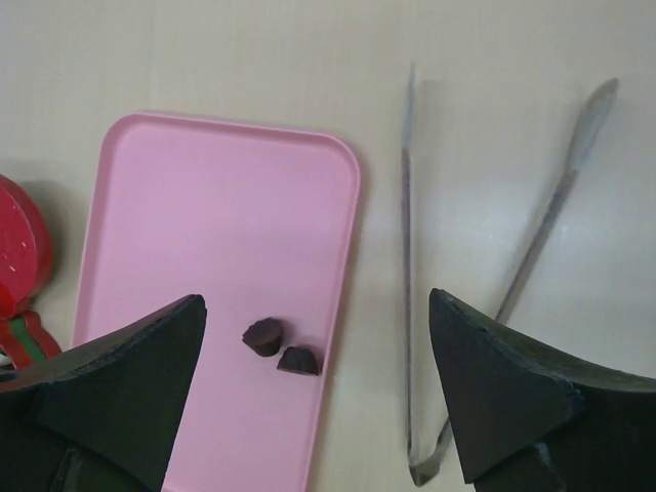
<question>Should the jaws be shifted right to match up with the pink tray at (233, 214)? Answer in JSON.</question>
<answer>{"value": false}</answer>
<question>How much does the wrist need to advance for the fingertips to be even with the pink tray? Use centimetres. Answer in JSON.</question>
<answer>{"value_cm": 14.1}</answer>
